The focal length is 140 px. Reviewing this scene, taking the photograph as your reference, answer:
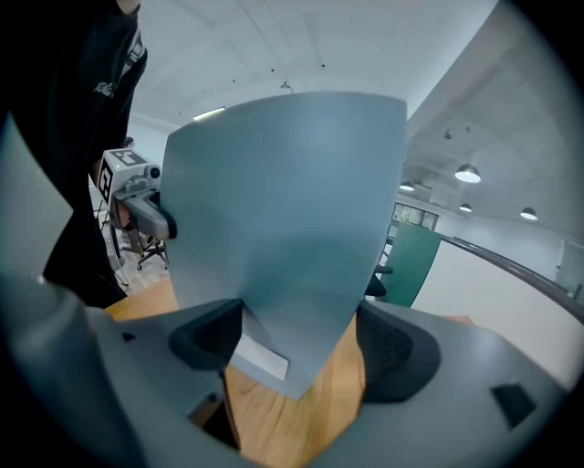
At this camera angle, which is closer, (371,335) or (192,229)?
(371,335)

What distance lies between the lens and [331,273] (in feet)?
0.20

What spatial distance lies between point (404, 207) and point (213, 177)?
6.62 metres

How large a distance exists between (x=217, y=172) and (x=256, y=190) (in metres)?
0.03

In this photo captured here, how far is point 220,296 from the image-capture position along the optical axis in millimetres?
93

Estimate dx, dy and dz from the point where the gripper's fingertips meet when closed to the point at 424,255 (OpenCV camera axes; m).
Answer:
(0.773, 0.090, 0.541)

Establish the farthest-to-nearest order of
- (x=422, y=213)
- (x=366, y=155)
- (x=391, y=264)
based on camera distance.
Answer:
(x=422, y=213)
(x=391, y=264)
(x=366, y=155)

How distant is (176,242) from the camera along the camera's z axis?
10.9 cm

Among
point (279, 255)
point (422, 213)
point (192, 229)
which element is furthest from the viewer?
point (422, 213)

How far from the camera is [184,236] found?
102 millimetres

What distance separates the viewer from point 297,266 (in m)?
0.07

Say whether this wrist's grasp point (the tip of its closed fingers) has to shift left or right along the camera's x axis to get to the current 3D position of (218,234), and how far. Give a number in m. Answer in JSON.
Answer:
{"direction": "left", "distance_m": 0.044}

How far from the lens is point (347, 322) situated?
0.208ft

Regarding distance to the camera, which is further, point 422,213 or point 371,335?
point 422,213

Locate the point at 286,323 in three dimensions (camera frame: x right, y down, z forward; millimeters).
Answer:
(-7, 56, 76)

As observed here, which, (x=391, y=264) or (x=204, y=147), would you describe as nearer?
(x=204, y=147)

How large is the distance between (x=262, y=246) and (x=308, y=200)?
0.03 meters

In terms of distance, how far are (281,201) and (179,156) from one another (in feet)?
0.34

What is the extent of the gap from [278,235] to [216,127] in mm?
79

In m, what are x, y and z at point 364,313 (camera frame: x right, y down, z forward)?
(0.036, 0.044, 0.064)

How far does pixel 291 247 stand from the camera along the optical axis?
0.215 ft

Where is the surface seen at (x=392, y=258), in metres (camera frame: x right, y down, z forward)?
(0.793, 0.221, 1.005)

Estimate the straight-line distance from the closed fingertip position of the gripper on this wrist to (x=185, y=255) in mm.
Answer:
102

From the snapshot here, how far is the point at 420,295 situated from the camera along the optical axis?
58.5cm

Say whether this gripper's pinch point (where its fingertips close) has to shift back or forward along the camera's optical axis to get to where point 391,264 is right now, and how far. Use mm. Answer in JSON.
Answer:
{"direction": "forward", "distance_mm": 879}

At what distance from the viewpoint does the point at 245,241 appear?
0.07 meters
